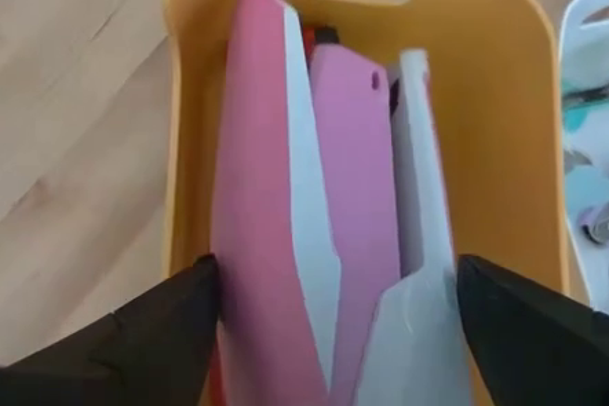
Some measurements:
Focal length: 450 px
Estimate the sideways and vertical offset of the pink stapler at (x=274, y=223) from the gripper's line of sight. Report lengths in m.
0.016 metres to the left, then 0.015 metres up
